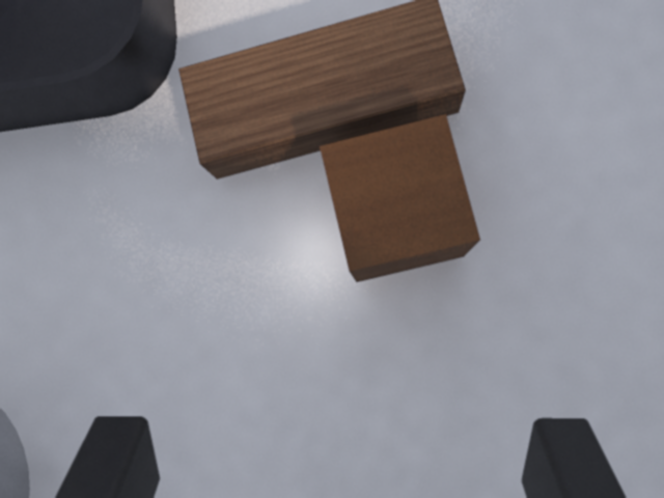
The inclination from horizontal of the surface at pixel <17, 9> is 0 deg.
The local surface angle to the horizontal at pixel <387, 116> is 89 deg.
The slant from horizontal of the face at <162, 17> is 90 deg.
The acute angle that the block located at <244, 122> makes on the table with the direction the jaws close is 14 deg.
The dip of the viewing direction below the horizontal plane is 80 deg.
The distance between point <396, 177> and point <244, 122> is 0.049 metres.
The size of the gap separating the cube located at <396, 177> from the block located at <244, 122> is 0.010 metres.
